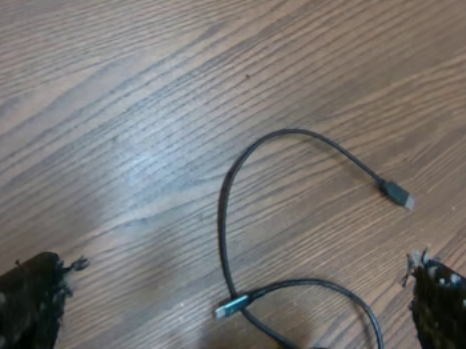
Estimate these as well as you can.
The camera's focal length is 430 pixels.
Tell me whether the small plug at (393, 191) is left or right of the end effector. Hmm, right.
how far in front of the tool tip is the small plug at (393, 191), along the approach 27.4 centimetres ahead.
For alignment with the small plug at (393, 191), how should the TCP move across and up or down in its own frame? The gripper should go 14.2 centimetres to the right and 16.6 centimetres down.
